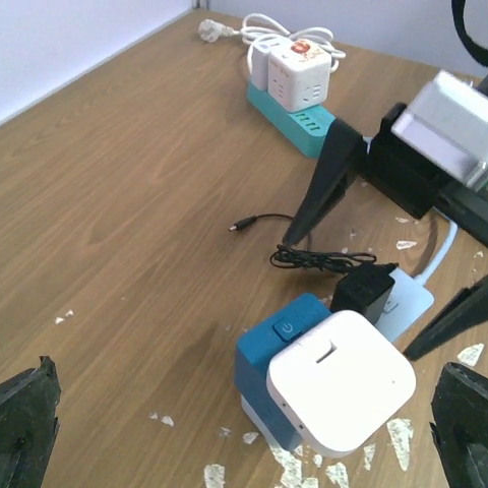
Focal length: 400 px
Question: How much should the hand move up or down, in its own frame, to line up with the white socket block seen at x=299, y=65 (cm)?
Answer: 6.5 centimeters up

Question: Estimate how far the teal socket strip seen at x=306, y=127 sits to the left or right of the gripper tips. (in cm)
Answer: 7.5 centimeters to the right

Question: Along the gripper's forward direction, how far do the fingertips have left to the teal socket strip seen at x=306, y=127 (cm)?
Answer: 40.5 centimeters

Question: which way to nudge the arm for the plug seen at x=362, y=292, left or right
Answer: right

